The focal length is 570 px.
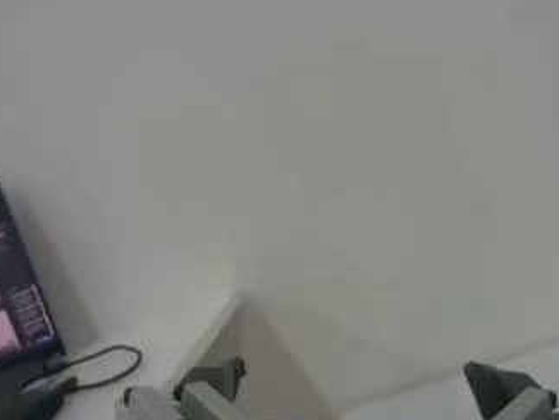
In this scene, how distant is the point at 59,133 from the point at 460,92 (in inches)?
19.28

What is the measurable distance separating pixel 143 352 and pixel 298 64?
1.189 ft

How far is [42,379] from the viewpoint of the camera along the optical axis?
67.8cm

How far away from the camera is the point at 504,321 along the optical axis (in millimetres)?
655

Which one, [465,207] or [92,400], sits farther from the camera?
[465,207]

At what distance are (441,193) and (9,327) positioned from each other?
1.905 ft

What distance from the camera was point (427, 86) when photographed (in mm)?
619

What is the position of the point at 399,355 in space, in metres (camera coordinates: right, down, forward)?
(0.152, 0.183, 0.696)

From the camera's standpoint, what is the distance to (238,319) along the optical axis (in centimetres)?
73.7

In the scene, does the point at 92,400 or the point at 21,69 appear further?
the point at 21,69

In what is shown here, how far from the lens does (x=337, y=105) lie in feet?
2.125

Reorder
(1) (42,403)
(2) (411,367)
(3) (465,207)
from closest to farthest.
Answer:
(1) (42,403)
(3) (465,207)
(2) (411,367)

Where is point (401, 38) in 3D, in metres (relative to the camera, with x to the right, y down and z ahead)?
(0.134, -0.187, 0.615)

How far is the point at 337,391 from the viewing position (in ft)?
2.386

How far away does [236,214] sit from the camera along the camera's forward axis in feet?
2.315

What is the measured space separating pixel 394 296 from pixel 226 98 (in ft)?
1.019

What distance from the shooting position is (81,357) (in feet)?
2.367

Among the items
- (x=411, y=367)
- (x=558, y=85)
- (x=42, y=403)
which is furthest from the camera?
(x=411, y=367)

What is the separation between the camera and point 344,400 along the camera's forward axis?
2.386 ft

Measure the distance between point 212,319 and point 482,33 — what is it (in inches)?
16.83

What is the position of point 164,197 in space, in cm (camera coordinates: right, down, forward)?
(-14.1, -1.5, 72.3)

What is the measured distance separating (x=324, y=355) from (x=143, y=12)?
467mm

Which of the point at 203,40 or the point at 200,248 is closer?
the point at 203,40
